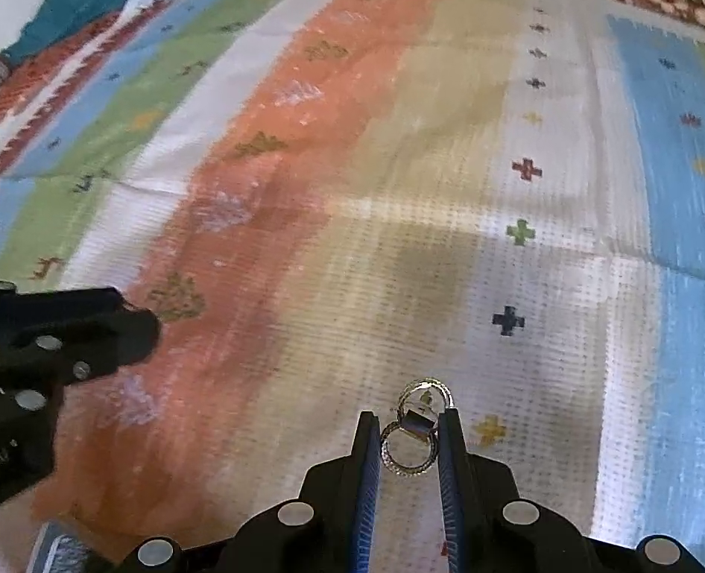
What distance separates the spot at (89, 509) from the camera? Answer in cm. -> about 19.7 cm
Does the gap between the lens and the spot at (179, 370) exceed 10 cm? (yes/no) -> yes
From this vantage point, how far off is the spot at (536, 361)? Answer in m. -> about 0.210 m
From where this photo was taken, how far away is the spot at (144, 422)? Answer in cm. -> about 22.4 cm
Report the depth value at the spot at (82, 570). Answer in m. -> about 0.148 m
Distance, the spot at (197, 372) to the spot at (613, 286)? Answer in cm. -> about 23.3 cm
